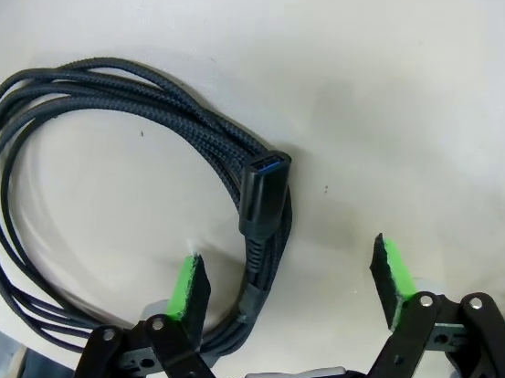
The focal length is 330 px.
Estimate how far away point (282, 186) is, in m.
0.120
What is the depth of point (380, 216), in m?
0.148
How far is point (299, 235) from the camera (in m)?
0.153
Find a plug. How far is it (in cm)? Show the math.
Location: (264, 197)
Edges: (258, 244), (268, 150)
Apparent size = sqrt((268 - 258)^2 + (244 - 150)^2) = 95 px
Physical size: about 3.7 cm
Depth = focal length * physical size / apparent size = 330 * 3.7 / 95 = 12.9 cm
